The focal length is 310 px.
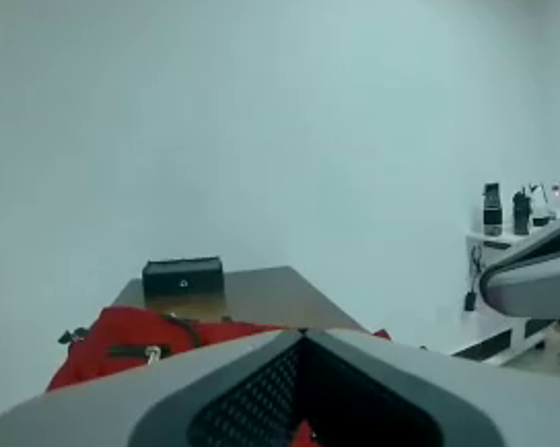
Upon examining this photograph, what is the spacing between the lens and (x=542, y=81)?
4.957ft

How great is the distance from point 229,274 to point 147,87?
0.74 meters

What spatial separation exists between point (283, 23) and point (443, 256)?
1289 millimetres

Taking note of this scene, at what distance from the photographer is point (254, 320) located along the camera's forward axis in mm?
728

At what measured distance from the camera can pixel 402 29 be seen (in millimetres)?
1229

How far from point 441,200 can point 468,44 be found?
88.2 cm

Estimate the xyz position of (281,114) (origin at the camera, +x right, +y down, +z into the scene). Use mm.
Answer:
(3, -417, 1135)

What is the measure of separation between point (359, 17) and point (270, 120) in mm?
652

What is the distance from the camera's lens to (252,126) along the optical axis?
1114mm

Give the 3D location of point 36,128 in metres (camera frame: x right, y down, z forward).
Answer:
(-0.885, -0.318, 0.923)

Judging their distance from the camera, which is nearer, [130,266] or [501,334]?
[130,266]

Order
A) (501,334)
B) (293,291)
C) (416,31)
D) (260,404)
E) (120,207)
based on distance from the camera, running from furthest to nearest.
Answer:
(501,334), (416,31), (120,207), (293,291), (260,404)

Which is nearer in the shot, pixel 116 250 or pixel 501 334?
pixel 116 250

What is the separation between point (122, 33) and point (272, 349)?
1.27 meters

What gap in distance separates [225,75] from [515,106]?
1.64 m

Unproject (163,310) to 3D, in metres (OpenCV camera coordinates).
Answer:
(-0.306, 0.232, 0.793)

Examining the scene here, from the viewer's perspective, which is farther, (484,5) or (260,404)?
(484,5)

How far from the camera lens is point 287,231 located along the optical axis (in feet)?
3.91

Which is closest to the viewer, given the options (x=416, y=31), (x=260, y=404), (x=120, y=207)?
(x=260, y=404)

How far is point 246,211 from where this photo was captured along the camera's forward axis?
3.756ft

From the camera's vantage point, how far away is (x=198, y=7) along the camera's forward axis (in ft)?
3.31

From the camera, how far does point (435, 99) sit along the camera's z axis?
130.5cm

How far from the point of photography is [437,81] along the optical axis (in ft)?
4.26
